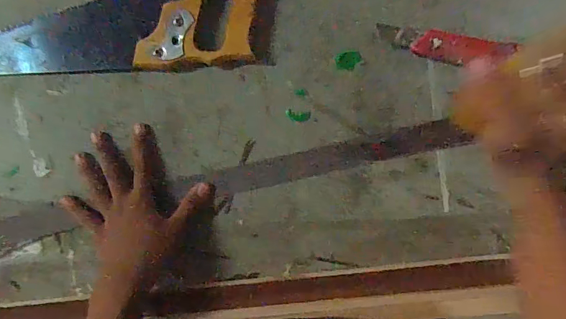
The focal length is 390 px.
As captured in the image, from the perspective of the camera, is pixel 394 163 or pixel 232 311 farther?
pixel 394 163

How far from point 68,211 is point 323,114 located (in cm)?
31.3

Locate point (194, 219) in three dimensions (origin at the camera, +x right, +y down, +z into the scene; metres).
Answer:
(-0.097, 0.066, 0.419)

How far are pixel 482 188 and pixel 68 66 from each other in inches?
18.81

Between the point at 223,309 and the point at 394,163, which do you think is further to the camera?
the point at 394,163

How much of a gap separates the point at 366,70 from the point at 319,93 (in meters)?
0.06

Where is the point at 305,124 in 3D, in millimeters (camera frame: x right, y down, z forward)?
(24, -38, 435)

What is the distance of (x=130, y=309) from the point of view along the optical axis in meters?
0.36

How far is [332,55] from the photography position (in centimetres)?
42.6

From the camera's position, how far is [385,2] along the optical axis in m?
0.43

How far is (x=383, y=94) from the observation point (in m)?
0.43

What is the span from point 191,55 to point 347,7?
174mm

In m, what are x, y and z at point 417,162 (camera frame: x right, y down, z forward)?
(0.143, 0.004, 0.437)

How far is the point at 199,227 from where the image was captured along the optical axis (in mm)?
419

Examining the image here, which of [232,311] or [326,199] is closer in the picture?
[232,311]

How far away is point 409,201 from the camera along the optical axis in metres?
0.43

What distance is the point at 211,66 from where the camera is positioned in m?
0.42

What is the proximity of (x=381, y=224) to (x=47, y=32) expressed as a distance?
17.29 inches

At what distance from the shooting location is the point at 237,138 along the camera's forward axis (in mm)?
434

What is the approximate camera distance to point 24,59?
1.443 feet

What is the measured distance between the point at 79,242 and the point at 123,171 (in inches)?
4.03
